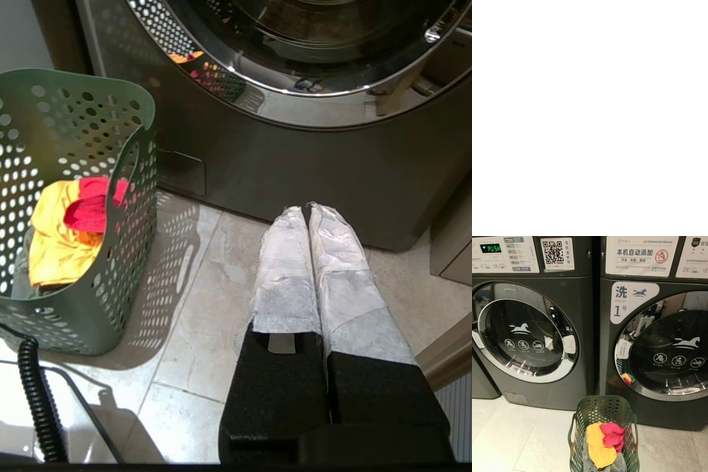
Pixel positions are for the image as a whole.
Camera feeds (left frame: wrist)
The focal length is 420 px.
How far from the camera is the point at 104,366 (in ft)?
2.419

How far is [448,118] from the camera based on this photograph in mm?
573

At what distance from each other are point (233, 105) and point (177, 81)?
9.9cm

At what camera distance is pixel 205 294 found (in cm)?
81.7

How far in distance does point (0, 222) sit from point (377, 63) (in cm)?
63.8

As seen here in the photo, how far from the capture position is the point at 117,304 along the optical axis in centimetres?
66.0

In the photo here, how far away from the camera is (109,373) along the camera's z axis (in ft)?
2.397

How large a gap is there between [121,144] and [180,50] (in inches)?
8.78

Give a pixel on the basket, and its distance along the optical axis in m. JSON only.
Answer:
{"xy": [14, 217], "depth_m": 0.767}

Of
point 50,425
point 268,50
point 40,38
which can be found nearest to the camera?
point 50,425

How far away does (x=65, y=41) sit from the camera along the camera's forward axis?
2.445 feet

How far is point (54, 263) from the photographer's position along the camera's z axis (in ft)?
2.319

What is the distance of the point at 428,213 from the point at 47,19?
0.724 metres

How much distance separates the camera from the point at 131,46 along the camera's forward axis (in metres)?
0.664

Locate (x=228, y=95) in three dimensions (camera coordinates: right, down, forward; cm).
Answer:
(-1.0, -21.6, 65.4)

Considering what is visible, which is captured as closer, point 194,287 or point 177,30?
point 177,30

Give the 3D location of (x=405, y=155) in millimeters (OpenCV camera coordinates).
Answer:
(266, -127, 644)

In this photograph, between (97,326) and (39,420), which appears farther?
(97,326)
